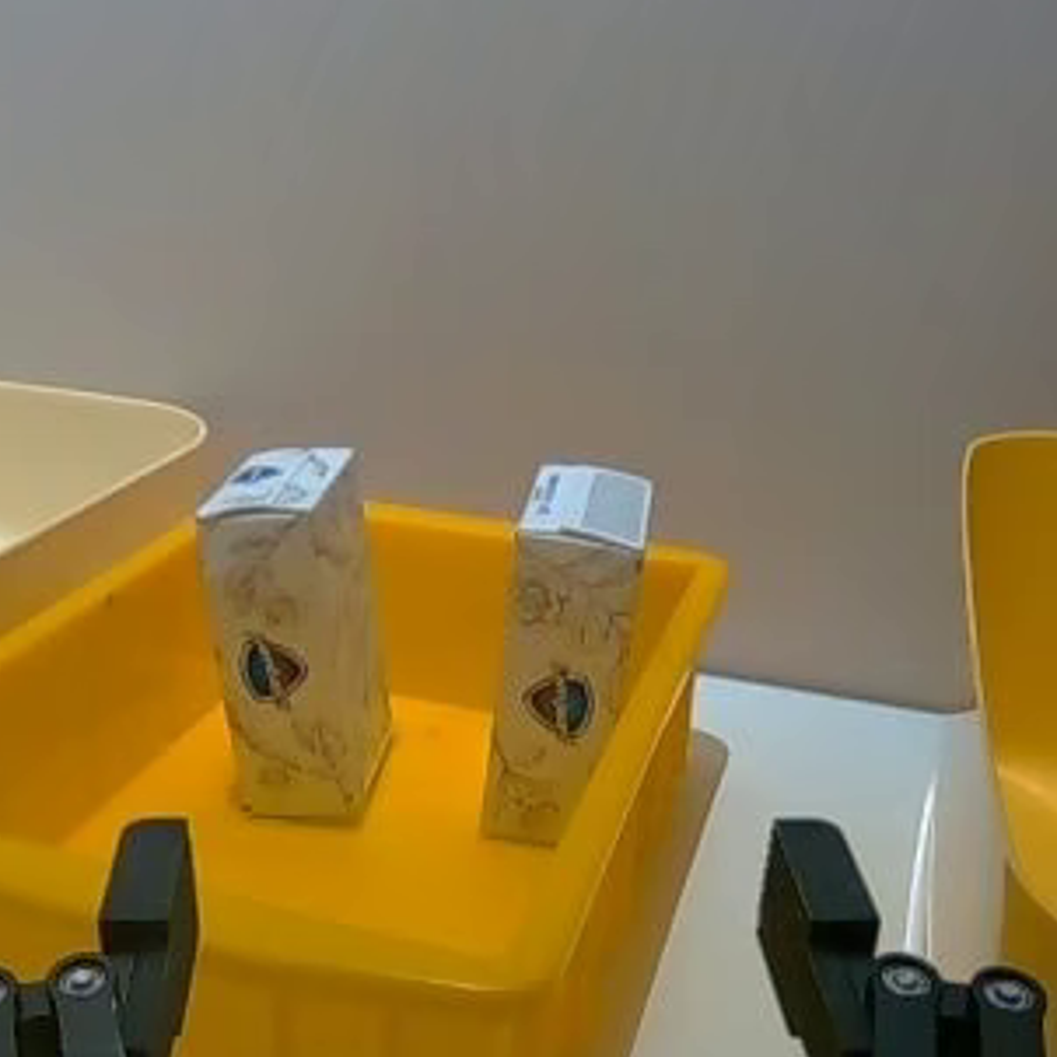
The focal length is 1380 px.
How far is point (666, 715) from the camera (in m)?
0.35
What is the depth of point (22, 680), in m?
0.38
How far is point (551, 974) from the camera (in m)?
0.25
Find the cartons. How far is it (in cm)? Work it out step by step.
Position in the image: (295, 628)
Opposite edges: (271, 449), (320, 820)
Apparent size = sqrt((320 - 271)**2 + (820 - 449)**2) = 374 px
Real size ~ 11.2 cm
Depth = focal length * real size / apparent size = 1380 * 11.2 / 374 = 41.3 cm
